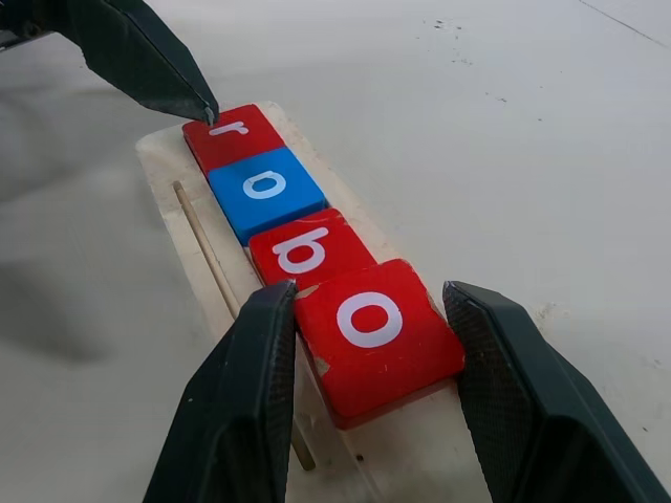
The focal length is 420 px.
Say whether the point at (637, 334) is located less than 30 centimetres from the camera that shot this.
yes

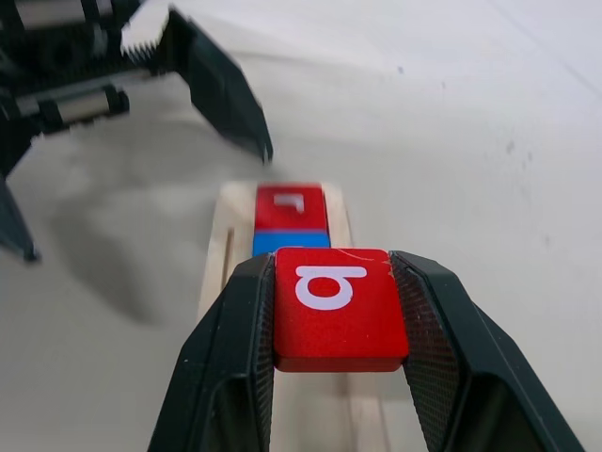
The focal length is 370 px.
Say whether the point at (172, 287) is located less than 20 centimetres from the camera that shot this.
yes

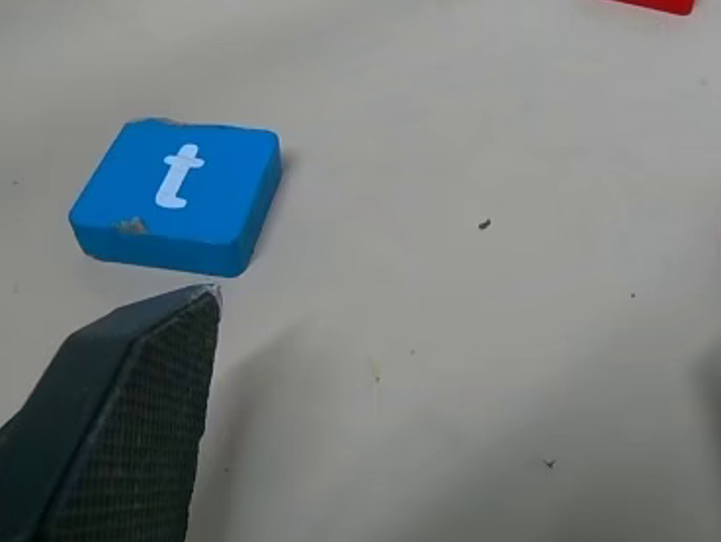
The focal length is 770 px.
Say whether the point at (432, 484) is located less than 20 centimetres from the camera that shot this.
yes

